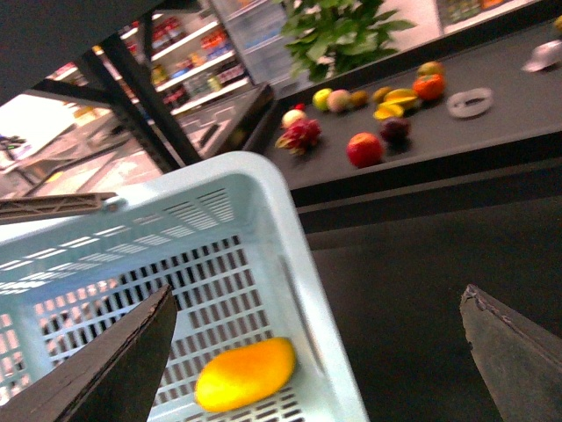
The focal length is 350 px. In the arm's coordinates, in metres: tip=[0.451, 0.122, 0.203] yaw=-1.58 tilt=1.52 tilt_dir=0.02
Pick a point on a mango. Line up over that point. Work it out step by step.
Mango: at (246, 374)
Spot straight below the gripper: below the image
Offset right in the image ≈ -0.171 m
Offset up in the image ≈ 0.154 m
Image right, in the arm's axes = (cos(yaw), sin(yaw)) = (cos(-1.58), sin(-1.58)) = (-0.009, -1.000)
Image up, in the arm's axes = (-sin(yaw), cos(yaw)) = (1.000, -0.009)
Move = offset right × image right + offset up × image up = -0.171 × (-0.009, -1.000) + 0.154 × (1.000, -0.009) = (0.156, 0.170) m
Goal = tip + move = (0.451, 0.122) + (0.156, 0.170) = (0.607, 0.292) m
Distance to move = √(0.156² + 0.170²) = 0.231 m
Lined up to begin with (within 0.02 m)? 0.231 ≥ 0.02, so no
